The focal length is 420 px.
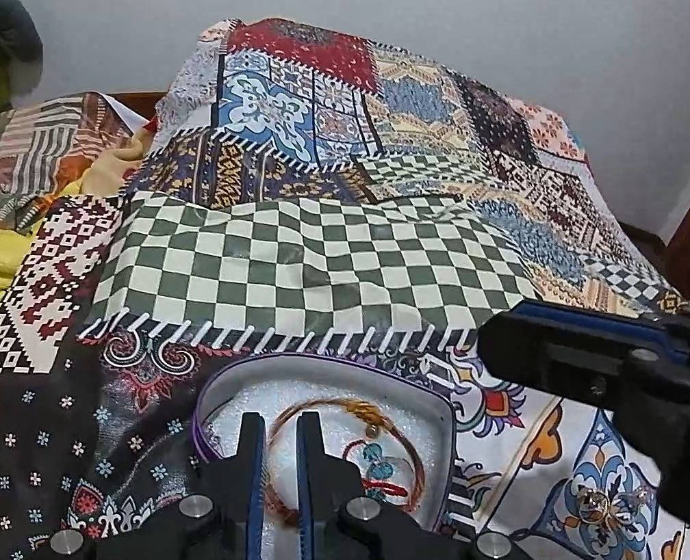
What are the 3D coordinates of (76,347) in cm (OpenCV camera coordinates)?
(-12.3, 2.9, 16.4)

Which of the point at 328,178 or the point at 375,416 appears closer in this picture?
the point at 375,416

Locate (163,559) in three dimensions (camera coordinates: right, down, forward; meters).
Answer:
(-0.030, 0.049, 0.056)

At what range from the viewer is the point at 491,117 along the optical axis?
2.135 feet

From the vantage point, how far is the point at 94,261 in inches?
8.55

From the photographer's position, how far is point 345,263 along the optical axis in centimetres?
23.7

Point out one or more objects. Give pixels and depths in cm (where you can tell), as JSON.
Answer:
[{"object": "red thread bracelet", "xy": [384, 487]}, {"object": "purple jewelry box", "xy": [208, 398], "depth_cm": 14.1}, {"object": "thin gold bangle", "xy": [413, 461]}, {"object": "bed", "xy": [317, 263], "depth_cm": 23.3}]

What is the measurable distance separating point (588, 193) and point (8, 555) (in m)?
0.829

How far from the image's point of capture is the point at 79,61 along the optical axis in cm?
112.4

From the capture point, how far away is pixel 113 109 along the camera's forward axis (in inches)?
28.03

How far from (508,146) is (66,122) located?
2.736 ft

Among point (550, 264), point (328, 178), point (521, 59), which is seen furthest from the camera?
point (521, 59)

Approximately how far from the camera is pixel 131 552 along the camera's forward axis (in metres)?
0.057

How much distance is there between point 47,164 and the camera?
61.1 cm

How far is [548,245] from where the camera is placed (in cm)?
33.3

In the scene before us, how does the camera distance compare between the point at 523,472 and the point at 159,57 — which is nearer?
the point at 523,472

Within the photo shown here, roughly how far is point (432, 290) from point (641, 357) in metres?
0.151

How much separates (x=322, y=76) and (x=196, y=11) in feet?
2.987
